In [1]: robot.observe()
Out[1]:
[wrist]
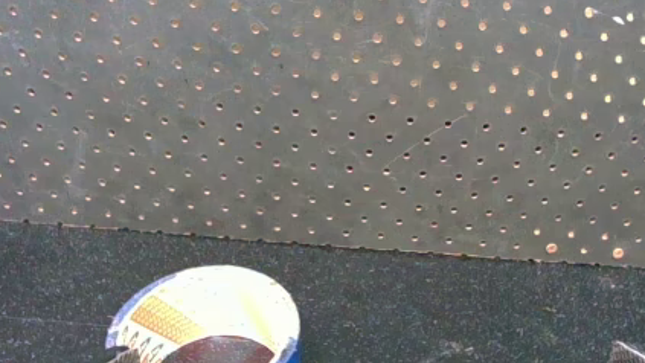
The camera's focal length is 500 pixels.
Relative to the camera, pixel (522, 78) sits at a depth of 30.9 cm.
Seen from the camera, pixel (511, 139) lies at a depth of 32.7 cm.
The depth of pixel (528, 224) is 35.0 cm.
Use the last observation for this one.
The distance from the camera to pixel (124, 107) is 35.9 cm.
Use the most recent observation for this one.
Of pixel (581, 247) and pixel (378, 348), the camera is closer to pixel (378, 348).
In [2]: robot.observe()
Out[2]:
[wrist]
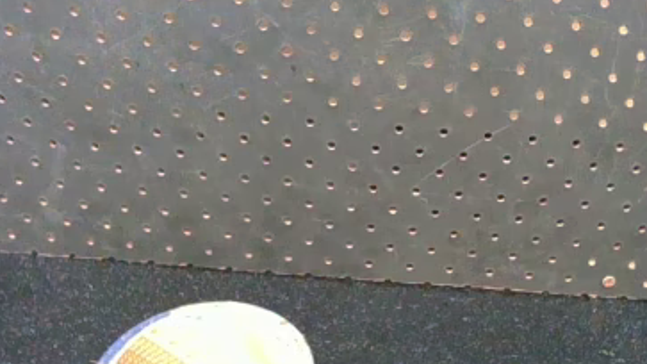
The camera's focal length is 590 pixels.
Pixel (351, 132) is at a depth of 34.1 cm.
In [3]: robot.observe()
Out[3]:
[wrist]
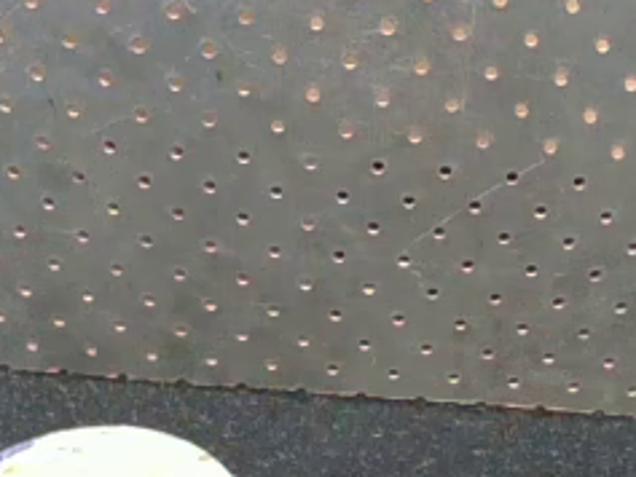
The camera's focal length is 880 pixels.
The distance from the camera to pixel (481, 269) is 34.8 cm.
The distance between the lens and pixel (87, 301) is 37.4 cm.
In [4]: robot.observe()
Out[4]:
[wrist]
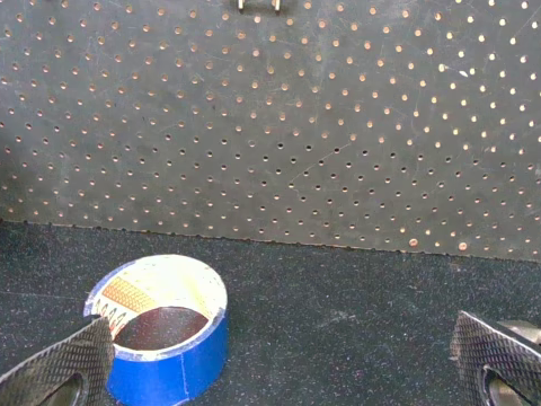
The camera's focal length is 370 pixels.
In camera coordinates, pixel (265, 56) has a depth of 30.3 cm.
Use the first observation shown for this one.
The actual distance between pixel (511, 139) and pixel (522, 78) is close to 4.1 cm.
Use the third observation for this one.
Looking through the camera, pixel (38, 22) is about 33.3 cm away.
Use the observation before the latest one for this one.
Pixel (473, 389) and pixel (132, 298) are 14.8 cm apart.
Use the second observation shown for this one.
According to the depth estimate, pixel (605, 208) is 33.0 cm from the camera.
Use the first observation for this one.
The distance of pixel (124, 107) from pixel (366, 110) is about 16.6 cm.
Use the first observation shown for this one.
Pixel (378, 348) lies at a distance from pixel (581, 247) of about 17.8 cm.
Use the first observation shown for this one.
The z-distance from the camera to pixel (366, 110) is 33.4 cm.
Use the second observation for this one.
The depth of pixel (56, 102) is 36.7 cm.
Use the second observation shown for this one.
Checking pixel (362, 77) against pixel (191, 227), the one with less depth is pixel (362, 77).
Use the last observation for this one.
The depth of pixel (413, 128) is 31.8 cm.
